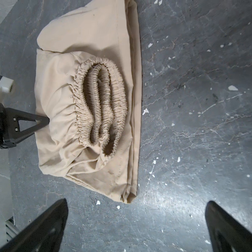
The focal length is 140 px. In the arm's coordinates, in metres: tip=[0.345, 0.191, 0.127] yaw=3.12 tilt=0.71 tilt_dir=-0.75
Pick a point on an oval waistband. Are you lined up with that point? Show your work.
Oval waistband: at (100, 104)
Spot straight below the gripper: (182, 163)
Gap right in the image ≈ -0.116 m
Gap up in the image ≈ 0.079 m
Image right, in the arm's axes = (cos(yaw), sin(yaw)) = (cos(3.12), sin(3.12)) = (-1.000, 0.022)
Image up, in the arm's axes = (-sin(yaw), cos(yaw)) = (-0.022, -1.000)
Move = gap right * image right + gap up * image up = -0.116 * (-1.000, 0.022) + 0.079 * (-0.022, -1.000) = (0.114, -0.082) m
Target = tip + move = (0.345, 0.191) + (0.114, -0.082) = (0.459, 0.109) m
Length of the move = sqrt(0.114^2 + (-0.082)^2) = 0.140 m
Lined up (within 0.02 m)? 0.140 >= 0.02, so no
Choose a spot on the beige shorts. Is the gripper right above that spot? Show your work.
Beige shorts: at (66, 131)
Spot straight below the gripper: (182, 163)
Gap right in the image ≈ -0.188 m
Gap up in the image ≈ 0.038 m
Image right, in the arm's axes = (cos(yaw), sin(yaw)) = (cos(3.12), sin(3.12)) = (-1.000, 0.022)
Image up, in the arm's axes = (-sin(yaw), cos(yaw)) = (-0.022, -1.000)
Move = gap right * image right + gap up * image up = -0.188 * (-1.000, 0.022) + 0.038 * (-0.022, -1.000) = (0.187, -0.042) m
Target = tip + move = (0.345, 0.191) + (0.187, -0.042) = (0.532, 0.149) m
Length of the move = sqrt(0.187^2 + (-0.042)^2) = 0.192 m
Lined up (within 0.02 m)? 0.192 >= 0.02, so no
